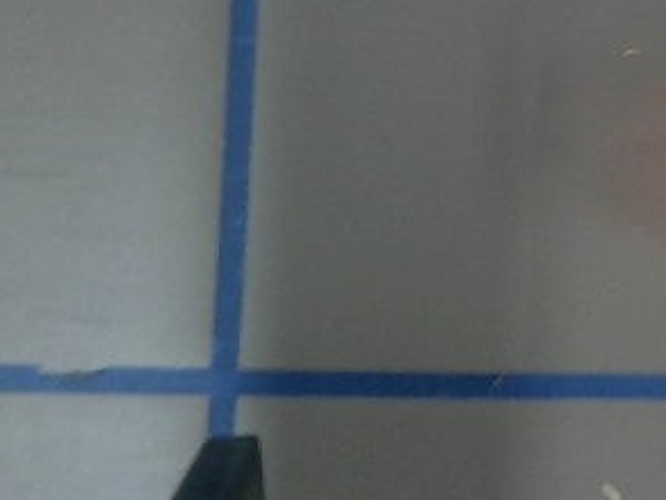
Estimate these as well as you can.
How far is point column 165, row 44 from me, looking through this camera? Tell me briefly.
Looks like 15.2 inches.

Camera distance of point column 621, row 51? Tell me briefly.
Close to 15.0 inches.

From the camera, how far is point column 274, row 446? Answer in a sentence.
It's about 15.8 inches away.

